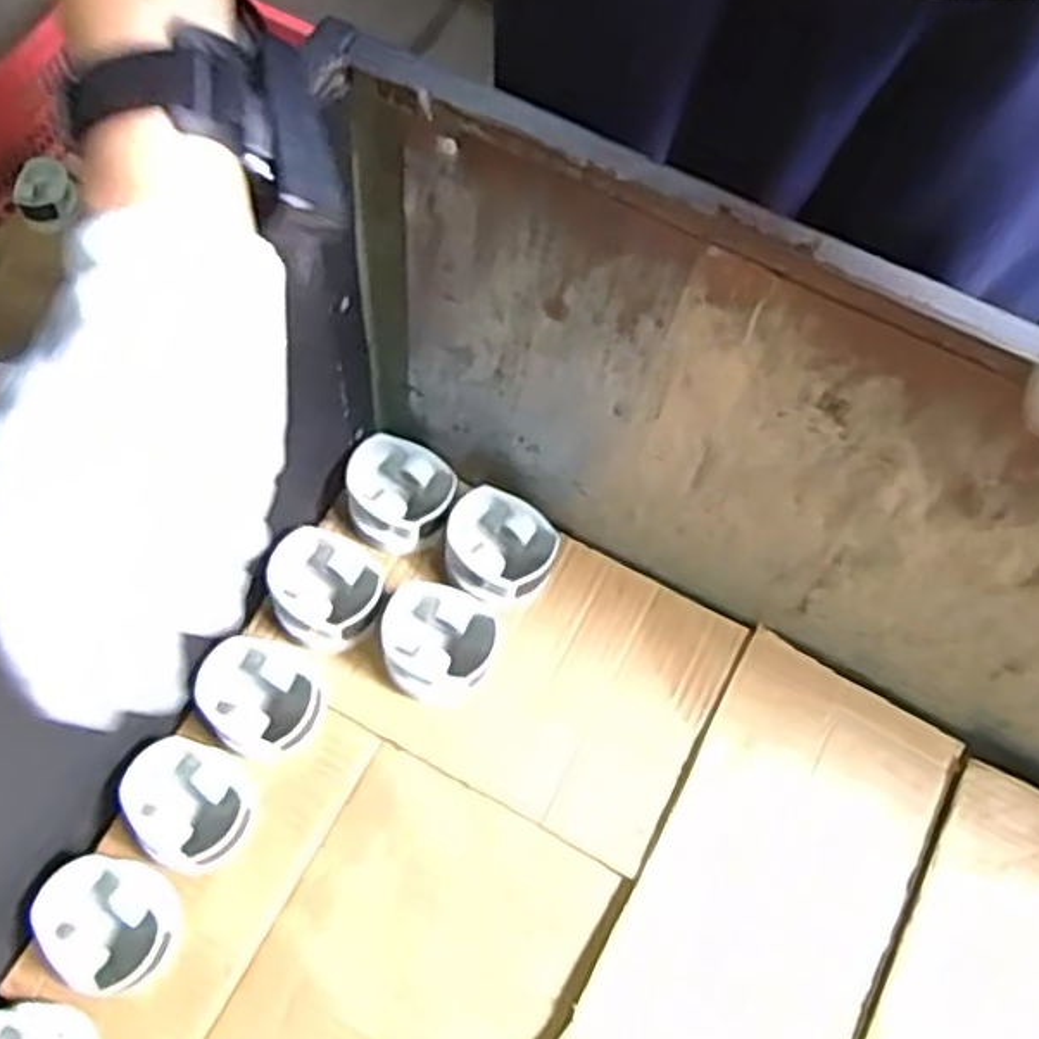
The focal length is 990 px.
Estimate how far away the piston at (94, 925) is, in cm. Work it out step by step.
Opposite edges: (26, 921), (181, 921)
Physical size ≈ 9.4 cm
Size in pixels = 181 - 26 = 155 px
Distance from the camera = focal length * physical size / size in pixels = 990 * 9.4 / 155 = 60.0 cm
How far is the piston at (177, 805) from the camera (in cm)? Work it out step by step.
Opposite edges: (116, 804), (255, 804)
Physical size ≈ 8.8 cm
Size in pixels = 255 - 116 = 139 px
Distance from the camera = focal length * physical size / size in pixels = 990 * 8.8 / 139 = 62.7 cm
